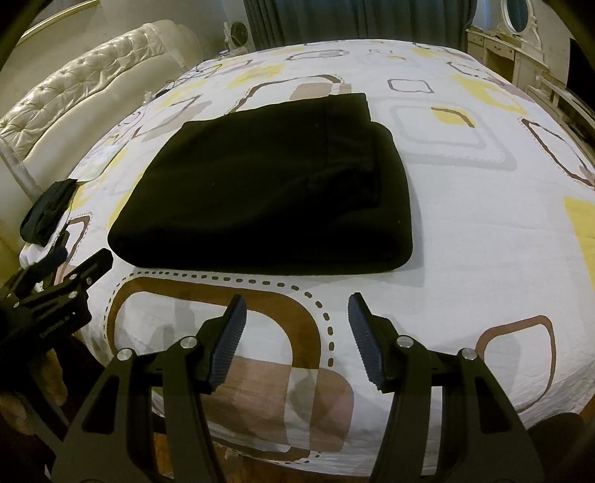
> depth of the surface at <215, 106>
Answer in mm. A rough figure will do.
It's about 521 millimeters away.
> Which object, the surface at <187, 339> or the surface at <363, 270>, has more distance to the camera?
Farther: the surface at <363, 270>
> How much distance separates the camera from the surface at <341, 430>, in mm? A rough figure will do.
Around 113 millimeters.
> is the camera less than 2200 millimeters away from the surface at <140, 101>
Reply YES or NO.
YES
> depth from camera for the surface at <279, 140>
Answer in mm. A rough figure will do.
The depth is 218 millimeters.
> Tell me the distance from the camera to the surface at <423, 127>. Answer in mm. A rough figure will do.
Approximately 297 millimeters.
